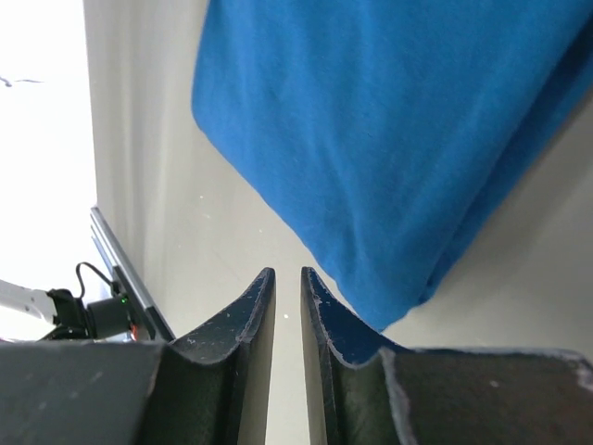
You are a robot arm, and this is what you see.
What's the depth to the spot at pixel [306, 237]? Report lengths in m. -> about 0.195 m
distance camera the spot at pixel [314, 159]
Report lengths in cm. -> about 18.5 cm
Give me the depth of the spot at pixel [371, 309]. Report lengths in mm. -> about 169 mm
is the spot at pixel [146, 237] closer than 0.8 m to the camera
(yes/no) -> yes
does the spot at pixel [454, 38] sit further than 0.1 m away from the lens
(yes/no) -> yes
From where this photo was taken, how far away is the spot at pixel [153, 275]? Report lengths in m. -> about 0.519 m
